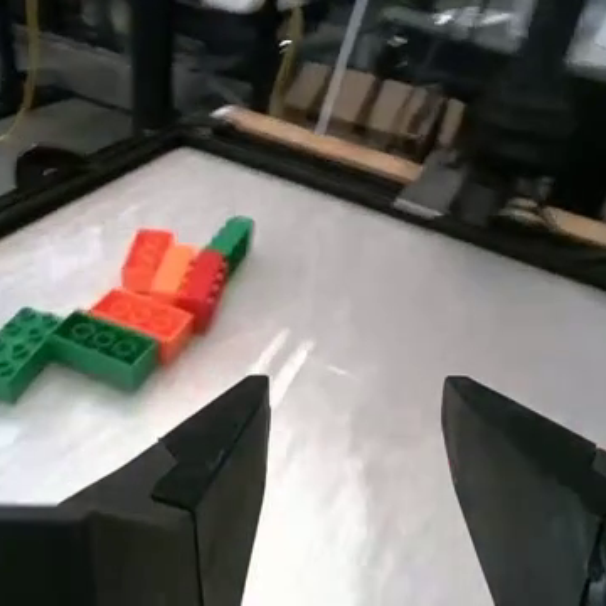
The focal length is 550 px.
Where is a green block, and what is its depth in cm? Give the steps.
Location: (105, 350)
Edges: (56, 331), (152, 369)
Size in pixels = sqrt((152 - 56)^2 + (369 - 331)^2) = 103 px
True size ≈ 6.9 cm
Depth = focal length * true size / size in pixels = 550 * 6.9 / 103 = 36.8 cm
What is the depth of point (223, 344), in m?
0.402
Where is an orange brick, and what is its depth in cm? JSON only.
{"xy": [130, 310], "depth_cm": 38.1}
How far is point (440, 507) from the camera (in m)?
0.319
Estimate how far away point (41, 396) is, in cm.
33.8
